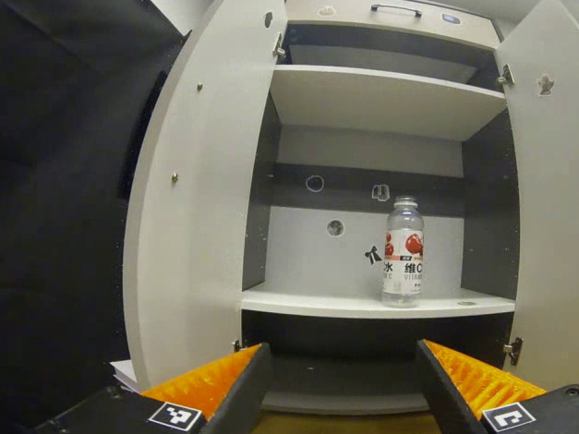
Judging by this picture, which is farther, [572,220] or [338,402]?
[338,402]

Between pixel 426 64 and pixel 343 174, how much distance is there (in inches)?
14.73

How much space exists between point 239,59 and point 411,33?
0.41 metres

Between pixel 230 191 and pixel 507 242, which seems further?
pixel 507 242

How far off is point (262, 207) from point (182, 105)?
0.41 m

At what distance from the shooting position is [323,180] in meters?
0.69

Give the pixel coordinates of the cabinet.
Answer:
[378, 302]

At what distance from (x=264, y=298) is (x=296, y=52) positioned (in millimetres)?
612

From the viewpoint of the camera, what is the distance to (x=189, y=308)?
0.25 metres

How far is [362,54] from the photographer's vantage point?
22.82 inches

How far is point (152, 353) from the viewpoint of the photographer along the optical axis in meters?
0.18

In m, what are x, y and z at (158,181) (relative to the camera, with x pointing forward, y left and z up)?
(0.197, 0.095, 0.028)

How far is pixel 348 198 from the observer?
67.8 cm

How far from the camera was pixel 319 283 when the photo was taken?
0.68 m

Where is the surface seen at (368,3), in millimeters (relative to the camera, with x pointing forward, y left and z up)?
(474, -144, 540)

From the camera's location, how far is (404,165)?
66.8 centimetres

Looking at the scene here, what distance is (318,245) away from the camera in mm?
683

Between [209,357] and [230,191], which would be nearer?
[209,357]
